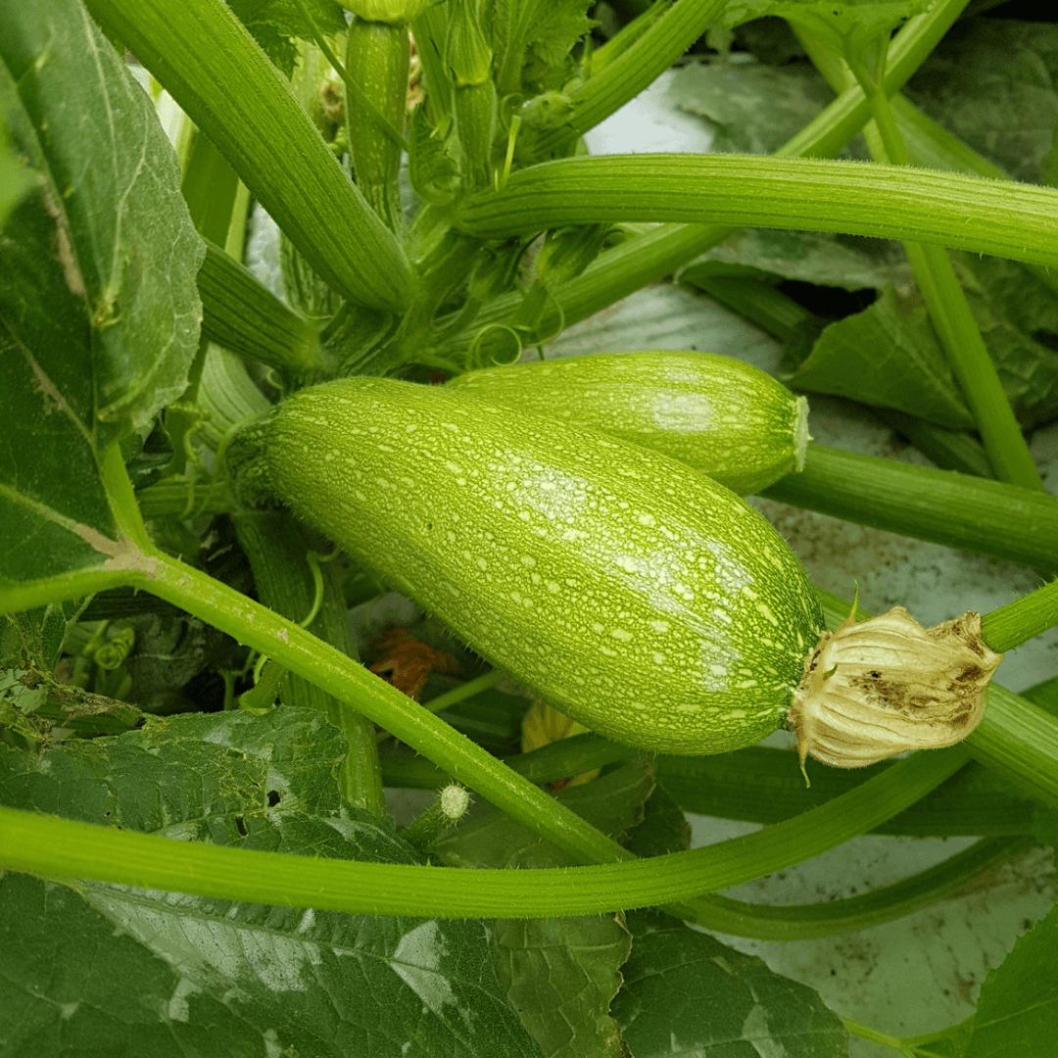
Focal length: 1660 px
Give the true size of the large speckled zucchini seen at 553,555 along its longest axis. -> 169mm
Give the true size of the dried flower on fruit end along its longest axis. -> 60mm
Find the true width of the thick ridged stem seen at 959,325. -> 16mm
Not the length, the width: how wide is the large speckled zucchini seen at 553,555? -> 72mm
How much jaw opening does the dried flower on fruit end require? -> 42mm
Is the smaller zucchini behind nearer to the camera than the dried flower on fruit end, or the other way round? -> The dried flower on fruit end
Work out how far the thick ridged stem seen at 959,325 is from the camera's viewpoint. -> 640mm
